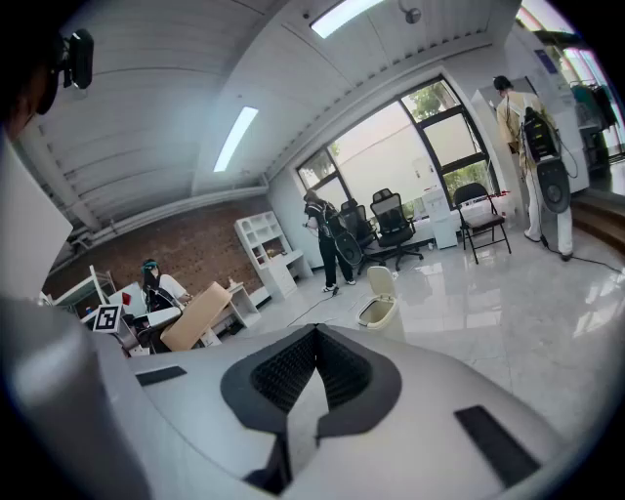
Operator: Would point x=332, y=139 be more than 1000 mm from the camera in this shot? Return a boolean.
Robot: true
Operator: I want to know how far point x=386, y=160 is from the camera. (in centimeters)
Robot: ~221.2 cm
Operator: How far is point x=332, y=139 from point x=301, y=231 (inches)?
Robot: ~83.6 in
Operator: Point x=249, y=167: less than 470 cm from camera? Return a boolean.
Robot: true
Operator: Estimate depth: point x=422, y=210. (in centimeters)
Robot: ~219.8 cm
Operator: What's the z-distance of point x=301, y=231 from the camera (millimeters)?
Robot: ~3476 mm
